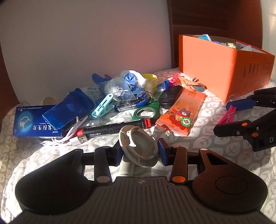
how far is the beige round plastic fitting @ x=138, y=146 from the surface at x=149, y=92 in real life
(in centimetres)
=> 11 cm
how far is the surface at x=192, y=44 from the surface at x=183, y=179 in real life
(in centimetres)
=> 27 cm
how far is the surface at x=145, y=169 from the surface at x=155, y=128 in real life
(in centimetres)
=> 6 cm
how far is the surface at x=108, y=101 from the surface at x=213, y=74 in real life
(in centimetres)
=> 20 cm
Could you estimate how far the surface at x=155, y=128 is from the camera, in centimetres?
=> 18 cm
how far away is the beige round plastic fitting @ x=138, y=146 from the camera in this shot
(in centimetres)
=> 13 cm
